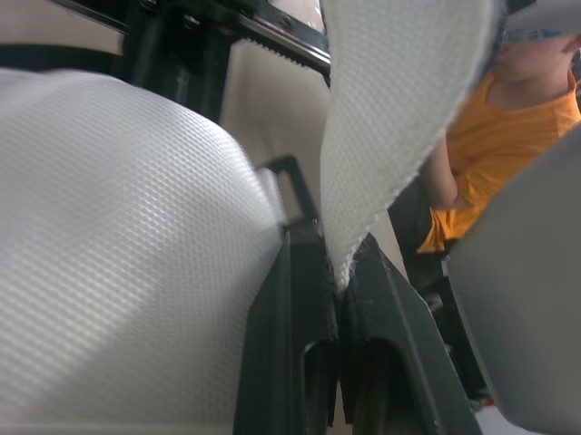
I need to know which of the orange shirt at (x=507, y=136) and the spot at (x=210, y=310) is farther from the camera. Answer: The orange shirt at (x=507, y=136)
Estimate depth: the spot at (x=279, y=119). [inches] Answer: Around 8.9 in
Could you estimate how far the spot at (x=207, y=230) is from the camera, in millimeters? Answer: Around 79 mm
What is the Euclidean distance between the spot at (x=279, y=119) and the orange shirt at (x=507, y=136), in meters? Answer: Around 0.837 m
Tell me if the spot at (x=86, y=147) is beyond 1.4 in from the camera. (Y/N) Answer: Y
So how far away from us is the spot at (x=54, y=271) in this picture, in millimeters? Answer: Around 61 mm
